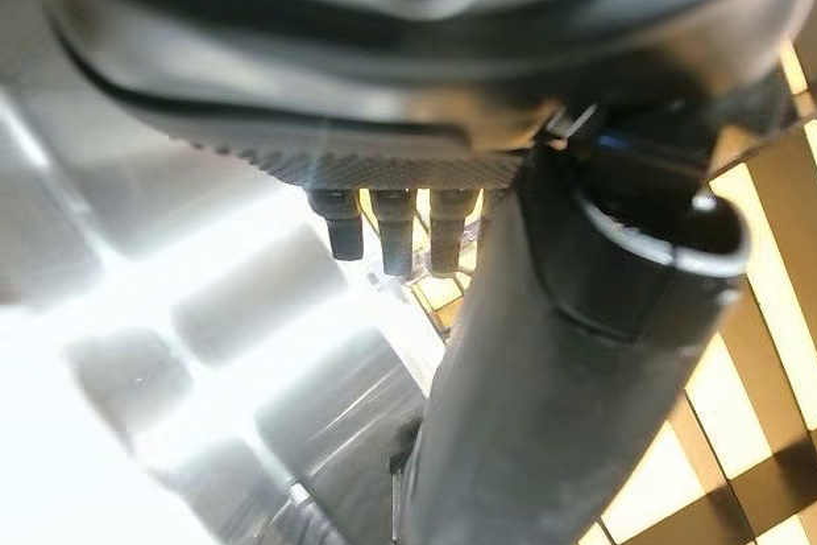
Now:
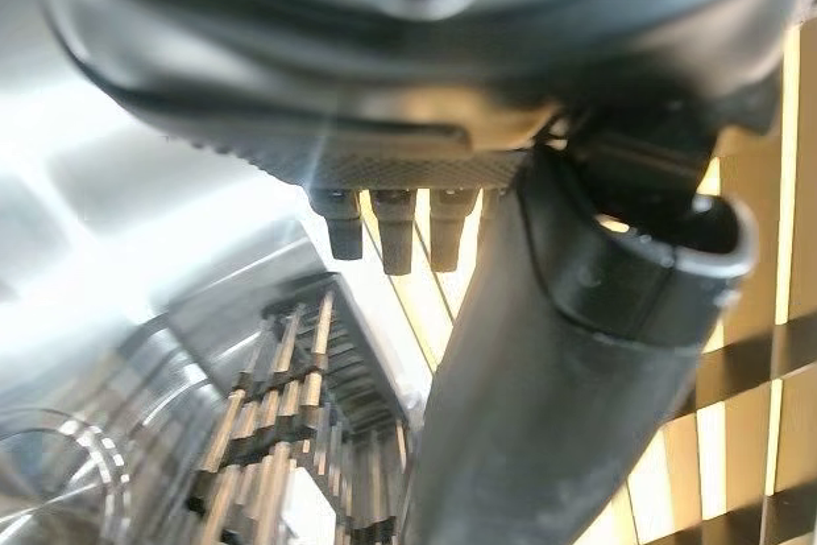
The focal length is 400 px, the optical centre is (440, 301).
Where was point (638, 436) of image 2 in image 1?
on the gripper
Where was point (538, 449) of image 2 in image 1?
on the gripper
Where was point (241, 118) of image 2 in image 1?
on the gripper
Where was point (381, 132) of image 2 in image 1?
on the gripper
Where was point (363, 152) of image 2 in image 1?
on the gripper
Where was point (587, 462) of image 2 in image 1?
on the gripper
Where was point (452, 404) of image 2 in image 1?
on the gripper
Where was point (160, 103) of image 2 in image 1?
on the gripper
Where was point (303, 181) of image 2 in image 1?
on the gripper
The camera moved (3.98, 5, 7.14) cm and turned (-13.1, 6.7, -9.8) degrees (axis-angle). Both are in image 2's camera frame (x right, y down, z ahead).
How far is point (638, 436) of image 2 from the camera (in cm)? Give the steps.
Match in image 1: it moves with the camera, so can't triangulate
Depth ≈ 6.1 cm
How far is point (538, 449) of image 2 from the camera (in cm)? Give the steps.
Match in image 1: it moves with the camera, so can't triangulate
Depth ≈ 6.3 cm
